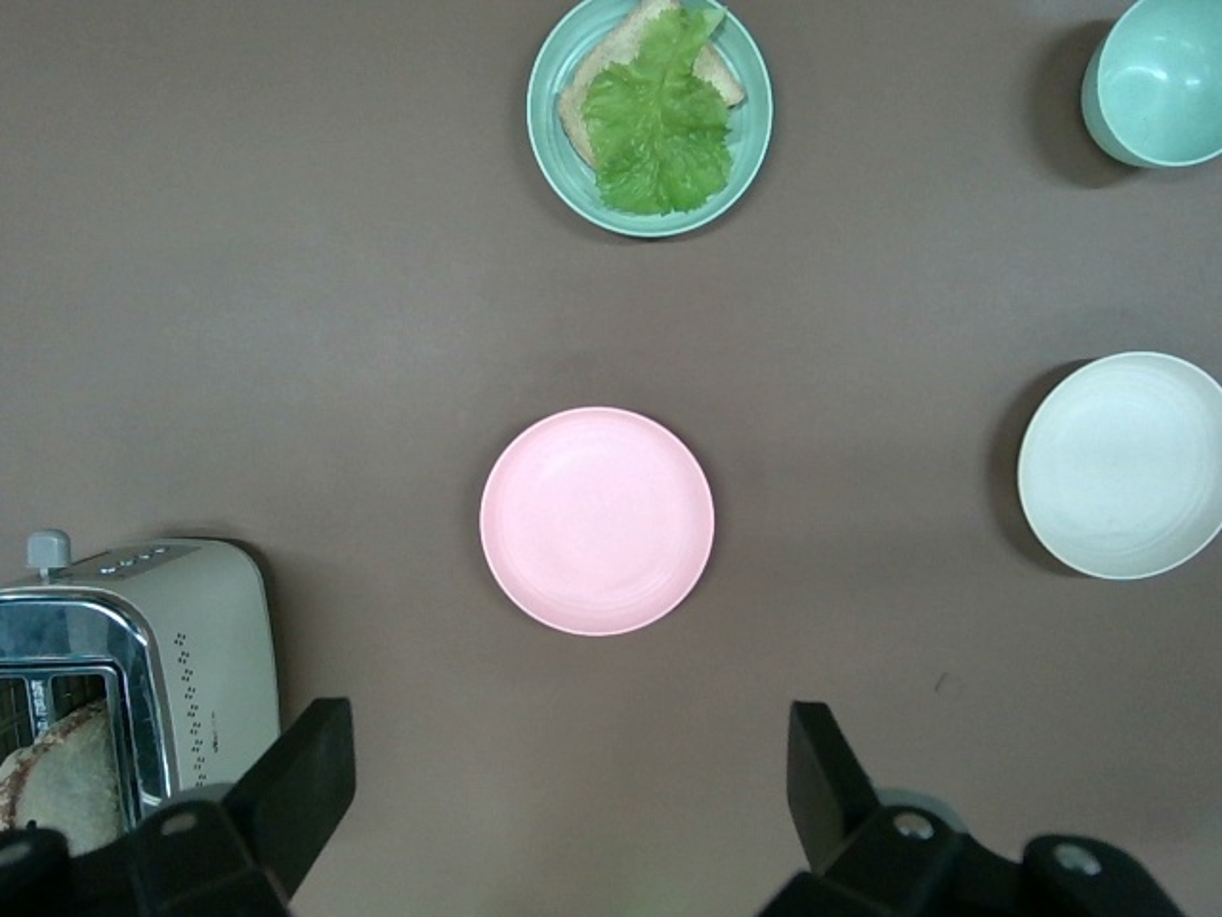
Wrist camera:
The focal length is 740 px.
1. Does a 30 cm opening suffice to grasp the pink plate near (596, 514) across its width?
Yes.
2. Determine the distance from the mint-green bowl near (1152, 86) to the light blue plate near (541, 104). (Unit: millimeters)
Around 497 mm.
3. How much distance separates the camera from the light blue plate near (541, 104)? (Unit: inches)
Around 23.5 in.
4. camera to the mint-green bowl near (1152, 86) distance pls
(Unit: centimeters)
Around 59.8 cm.
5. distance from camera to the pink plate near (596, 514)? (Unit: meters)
Around 0.651 m.
